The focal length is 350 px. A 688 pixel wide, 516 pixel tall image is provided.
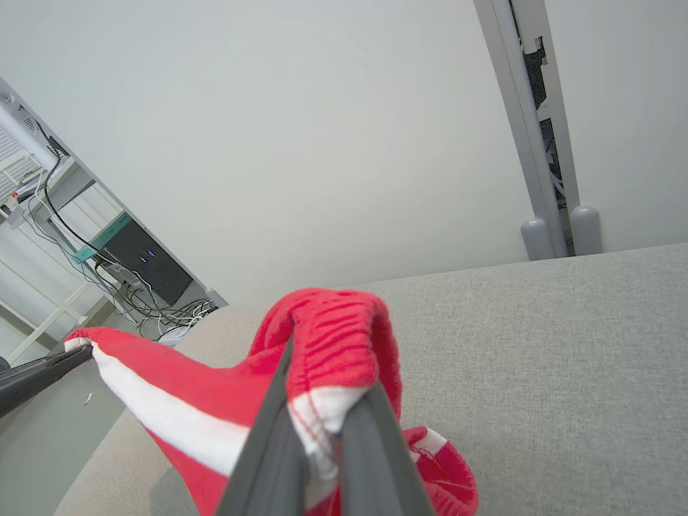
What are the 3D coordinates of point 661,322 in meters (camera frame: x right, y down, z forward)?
(0.228, 0.046, 0.260)

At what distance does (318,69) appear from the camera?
51.8 centimetres

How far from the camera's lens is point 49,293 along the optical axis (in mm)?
1771

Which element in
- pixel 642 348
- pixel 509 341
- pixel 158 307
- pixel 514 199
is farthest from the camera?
pixel 158 307

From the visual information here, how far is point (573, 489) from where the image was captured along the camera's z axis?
8.19 inches

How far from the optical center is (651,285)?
0.946 feet

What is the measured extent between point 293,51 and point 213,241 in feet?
1.740

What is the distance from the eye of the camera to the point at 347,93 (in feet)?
1.741

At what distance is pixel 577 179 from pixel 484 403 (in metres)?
0.389

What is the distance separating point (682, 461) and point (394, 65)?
487 millimetres

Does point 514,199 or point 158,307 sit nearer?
point 514,199

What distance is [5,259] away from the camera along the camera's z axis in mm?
1656

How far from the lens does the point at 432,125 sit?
1.723 feet

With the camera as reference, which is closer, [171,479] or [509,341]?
[509,341]

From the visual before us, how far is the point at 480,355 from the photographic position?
308 mm

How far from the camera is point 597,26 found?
38.6 cm

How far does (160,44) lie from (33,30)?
314 millimetres

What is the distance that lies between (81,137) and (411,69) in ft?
2.542

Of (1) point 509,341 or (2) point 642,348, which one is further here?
(1) point 509,341

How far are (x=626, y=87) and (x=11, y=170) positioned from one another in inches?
93.86

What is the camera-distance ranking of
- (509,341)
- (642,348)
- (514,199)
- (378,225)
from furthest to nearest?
(378,225), (514,199), (509,341), (642,348)

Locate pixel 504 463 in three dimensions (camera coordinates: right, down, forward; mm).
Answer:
(105, 135, 235)

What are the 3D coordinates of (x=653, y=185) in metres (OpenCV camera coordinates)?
(0.413, -0.097, 0.484)
